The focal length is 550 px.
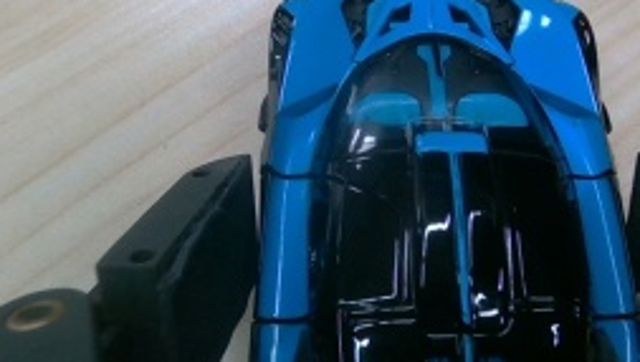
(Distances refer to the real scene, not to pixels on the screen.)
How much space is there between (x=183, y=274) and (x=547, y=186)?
0.051 m

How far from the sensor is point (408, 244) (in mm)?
73

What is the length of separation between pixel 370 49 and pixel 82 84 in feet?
0.266

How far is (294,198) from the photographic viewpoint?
0.275 feet

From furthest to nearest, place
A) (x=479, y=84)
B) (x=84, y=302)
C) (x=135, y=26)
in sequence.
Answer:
1. (x=135, y=26)
2. (x=479, y=84)
3. (x=84, y=302)

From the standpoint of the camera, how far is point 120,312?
0.067 meters

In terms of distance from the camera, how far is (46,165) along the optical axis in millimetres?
131

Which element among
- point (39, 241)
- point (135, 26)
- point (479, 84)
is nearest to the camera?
point (479, 84)

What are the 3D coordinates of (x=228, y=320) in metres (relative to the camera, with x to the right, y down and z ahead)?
(-0.013, 0.020, 0.083)

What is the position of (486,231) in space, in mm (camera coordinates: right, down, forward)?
(23, 7, 72)

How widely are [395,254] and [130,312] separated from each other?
33 millimetres

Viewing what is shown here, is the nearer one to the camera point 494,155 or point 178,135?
point 494,155

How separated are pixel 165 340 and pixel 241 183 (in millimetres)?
28

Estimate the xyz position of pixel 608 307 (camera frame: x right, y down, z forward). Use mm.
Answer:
(40, 17, 72)

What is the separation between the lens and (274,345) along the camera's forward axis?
0.245 feet

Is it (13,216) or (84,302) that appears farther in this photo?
(13,216)

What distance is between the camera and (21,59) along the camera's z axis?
0.474ft

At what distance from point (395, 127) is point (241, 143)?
0.180ft

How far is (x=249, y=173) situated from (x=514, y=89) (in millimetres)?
45

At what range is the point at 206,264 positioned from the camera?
7.5cm

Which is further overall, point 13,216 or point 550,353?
point 13,216

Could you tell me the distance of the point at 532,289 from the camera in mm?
70

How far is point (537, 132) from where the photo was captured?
8.1 centimetres
